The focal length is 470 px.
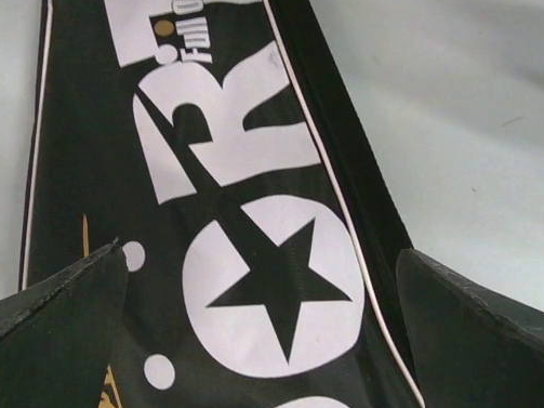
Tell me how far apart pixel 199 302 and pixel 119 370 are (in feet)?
0.179

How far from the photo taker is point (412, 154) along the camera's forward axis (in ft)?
0.947

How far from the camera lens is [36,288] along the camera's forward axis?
0.353 ft

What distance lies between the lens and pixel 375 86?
0.301m

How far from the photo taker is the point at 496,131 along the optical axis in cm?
28.8

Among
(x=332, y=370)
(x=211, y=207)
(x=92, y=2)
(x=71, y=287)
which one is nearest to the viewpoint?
(x=71, y=287)

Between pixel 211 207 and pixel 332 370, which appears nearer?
pixel 332 370

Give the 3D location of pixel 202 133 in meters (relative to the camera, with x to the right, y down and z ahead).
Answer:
(-0.039, -0.040, 0.262)

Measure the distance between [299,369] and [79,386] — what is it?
0.137 meters

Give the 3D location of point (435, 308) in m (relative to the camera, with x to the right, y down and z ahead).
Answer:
(0.040, 0.026, 0.115)

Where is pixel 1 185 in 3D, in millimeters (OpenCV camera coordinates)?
(-180, -12, 306)

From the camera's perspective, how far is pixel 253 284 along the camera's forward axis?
0.242 meters

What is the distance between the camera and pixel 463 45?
0.302 m

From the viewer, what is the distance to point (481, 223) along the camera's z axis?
10.86 inches

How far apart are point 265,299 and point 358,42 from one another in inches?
7.12

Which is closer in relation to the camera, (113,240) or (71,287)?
(71,287)

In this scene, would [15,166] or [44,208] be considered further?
[15,166]

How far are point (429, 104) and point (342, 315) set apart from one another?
0.482 ft

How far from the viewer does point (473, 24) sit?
0.305 metres

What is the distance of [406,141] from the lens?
0.291m

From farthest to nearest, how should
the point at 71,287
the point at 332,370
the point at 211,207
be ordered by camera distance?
the point at 211,207 > the point at 332,370 > the point at 71,287

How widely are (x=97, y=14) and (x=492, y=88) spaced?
0.832ft

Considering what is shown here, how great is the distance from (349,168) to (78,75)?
0.174 metres
